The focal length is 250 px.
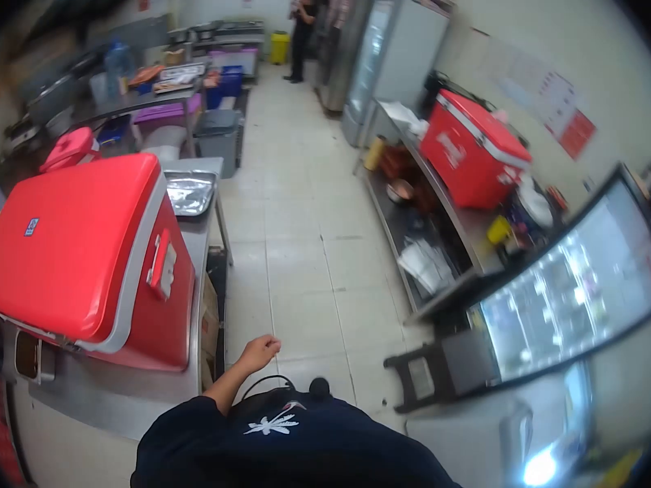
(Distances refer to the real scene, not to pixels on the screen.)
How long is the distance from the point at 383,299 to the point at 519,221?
0.972 m

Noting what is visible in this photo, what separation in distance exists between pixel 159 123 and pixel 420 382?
290.4 centimetres

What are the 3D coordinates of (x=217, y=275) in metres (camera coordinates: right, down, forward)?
(-0.582, 0.167, 1.257)

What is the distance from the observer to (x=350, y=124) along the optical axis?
2401mm

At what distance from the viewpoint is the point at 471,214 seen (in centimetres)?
106.8

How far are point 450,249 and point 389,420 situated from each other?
1.121 m

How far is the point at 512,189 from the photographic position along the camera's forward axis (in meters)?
0.943

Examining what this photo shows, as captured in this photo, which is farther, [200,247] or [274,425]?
[200,247]

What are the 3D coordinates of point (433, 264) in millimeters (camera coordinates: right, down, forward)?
(643, 121, 1401)

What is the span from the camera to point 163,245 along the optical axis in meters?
0.328

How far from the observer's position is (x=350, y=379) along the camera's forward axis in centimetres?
126.6

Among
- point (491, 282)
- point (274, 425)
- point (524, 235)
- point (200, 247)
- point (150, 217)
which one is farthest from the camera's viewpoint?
point (491, 282)

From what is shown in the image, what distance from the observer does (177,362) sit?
0.455m

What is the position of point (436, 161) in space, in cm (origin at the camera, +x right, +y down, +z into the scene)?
(56.6, -42.0, 114.4)

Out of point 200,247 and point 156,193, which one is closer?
point 156,193

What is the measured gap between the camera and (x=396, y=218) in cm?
176.1

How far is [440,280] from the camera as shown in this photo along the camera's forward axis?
1322mm

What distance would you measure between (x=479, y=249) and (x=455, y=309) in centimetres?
46.4

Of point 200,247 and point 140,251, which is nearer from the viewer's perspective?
point 140,251

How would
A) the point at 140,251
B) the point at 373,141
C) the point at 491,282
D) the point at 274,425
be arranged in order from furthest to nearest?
the point at 373,141
the point at 491,282
the point at 140,251
the point at 274,425

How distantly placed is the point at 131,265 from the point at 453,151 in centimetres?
121.9

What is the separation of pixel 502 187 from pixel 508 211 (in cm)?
13.7

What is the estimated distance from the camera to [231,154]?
181.8cm
